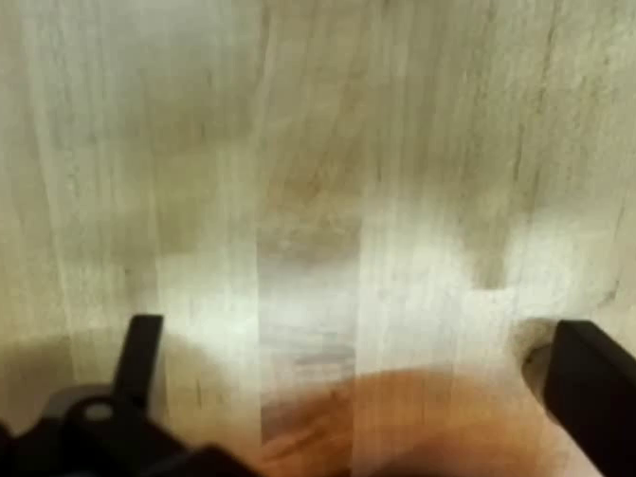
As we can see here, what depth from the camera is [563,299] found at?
0.188 meters

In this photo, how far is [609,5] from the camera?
0.527ft

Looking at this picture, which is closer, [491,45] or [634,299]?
[491,45]

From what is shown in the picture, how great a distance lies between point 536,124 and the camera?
170 millimetres

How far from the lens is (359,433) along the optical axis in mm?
202

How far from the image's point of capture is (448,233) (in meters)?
0.179

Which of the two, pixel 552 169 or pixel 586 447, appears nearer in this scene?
pixel 586 447

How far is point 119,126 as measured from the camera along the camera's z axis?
0.537 ft

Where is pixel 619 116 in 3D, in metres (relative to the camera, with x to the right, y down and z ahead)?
(0.068, -0.028, 0.170)

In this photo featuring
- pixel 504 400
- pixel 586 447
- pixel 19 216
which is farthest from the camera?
pixel 504 400

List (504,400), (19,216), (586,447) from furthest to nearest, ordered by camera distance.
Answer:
(504,400) → (19,216) → (586,447)

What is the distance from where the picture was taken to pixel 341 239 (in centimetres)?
17.8

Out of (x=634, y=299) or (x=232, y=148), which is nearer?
(x=232, y=148)

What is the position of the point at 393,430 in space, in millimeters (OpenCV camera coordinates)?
(21, 55, 202)

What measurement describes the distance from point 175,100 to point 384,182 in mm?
54

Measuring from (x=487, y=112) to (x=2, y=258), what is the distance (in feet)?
0.415

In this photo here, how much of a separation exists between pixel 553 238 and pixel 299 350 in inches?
2.78

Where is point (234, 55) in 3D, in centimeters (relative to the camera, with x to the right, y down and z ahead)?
(-1.9, -4.2, 16.0)

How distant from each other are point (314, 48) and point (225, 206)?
4.3cm

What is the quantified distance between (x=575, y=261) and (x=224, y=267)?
89mm

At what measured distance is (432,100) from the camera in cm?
16.6

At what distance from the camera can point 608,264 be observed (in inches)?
7.27

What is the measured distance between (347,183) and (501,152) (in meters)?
0.037
